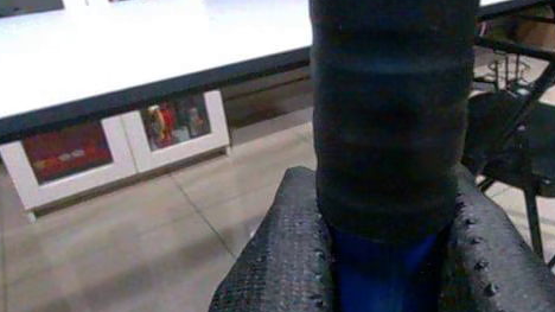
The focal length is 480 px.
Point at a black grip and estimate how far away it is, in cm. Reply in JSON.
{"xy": [395, 183], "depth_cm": 6.6}
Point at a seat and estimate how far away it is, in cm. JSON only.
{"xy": [511, 153], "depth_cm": 88.7}
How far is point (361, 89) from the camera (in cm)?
6.2
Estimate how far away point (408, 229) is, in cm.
6.9
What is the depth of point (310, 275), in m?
0.064
